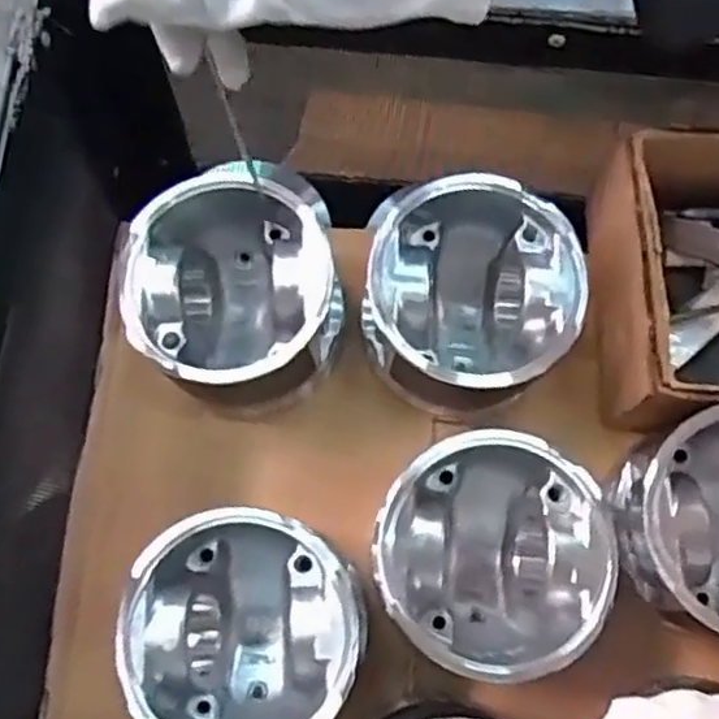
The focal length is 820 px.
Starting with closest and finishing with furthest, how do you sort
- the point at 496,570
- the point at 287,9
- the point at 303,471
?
the point at 287,9 < the point at 496,570 < the point at 303,471

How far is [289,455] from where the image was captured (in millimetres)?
491

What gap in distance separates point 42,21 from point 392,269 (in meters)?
0.21

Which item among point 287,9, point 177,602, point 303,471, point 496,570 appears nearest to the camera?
point 287,9

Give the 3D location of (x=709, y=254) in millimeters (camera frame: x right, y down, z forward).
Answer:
(202, -61, 475)

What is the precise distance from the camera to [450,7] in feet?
0.92

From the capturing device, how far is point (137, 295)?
1.401 ft

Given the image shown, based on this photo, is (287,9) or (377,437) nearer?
(287,9)

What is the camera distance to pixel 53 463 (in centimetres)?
64.3

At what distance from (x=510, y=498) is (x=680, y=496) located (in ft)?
0.28

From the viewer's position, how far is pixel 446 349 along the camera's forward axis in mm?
466

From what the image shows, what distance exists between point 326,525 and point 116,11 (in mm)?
302

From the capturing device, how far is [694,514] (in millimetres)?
404

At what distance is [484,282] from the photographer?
47.1cm

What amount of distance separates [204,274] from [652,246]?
0.24 m

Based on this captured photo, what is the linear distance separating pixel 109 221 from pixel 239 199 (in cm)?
13.8

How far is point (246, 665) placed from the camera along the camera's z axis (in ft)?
1.41

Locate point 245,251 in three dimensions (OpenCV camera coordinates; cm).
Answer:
(-6.7, -6.3, 48.3)

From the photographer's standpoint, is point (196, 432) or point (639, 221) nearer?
point (639, 221)

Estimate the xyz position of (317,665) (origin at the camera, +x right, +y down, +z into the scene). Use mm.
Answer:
(-19, 138, 374)

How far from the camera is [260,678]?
42.4 cm

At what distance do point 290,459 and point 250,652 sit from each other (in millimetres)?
111
